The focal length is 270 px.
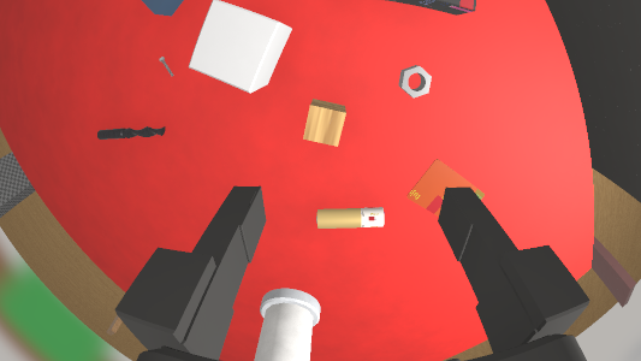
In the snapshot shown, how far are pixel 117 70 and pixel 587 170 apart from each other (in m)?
0.633

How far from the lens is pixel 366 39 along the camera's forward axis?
0.209 meters

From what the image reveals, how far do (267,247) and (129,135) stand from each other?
0.218 meters

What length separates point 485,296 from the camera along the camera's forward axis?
85 millimetres

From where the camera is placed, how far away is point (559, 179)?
258mm

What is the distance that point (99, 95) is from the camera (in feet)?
0.788

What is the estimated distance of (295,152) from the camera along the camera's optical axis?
10.33 inches

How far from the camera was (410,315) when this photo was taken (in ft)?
1.252

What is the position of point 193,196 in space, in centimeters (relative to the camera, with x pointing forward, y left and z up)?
(29.5, 15.3, -2.1)

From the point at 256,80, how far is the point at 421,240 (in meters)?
0.257

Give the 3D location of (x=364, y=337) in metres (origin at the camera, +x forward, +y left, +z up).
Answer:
(0.415, -0.077, -0.280)

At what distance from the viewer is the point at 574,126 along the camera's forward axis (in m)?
0.224

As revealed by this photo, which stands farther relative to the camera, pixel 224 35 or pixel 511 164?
pixel 511 164

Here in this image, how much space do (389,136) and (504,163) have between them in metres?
0.145

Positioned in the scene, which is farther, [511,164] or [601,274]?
[601,274]

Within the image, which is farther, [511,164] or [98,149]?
[98,149]

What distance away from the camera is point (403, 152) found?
256 millimetres
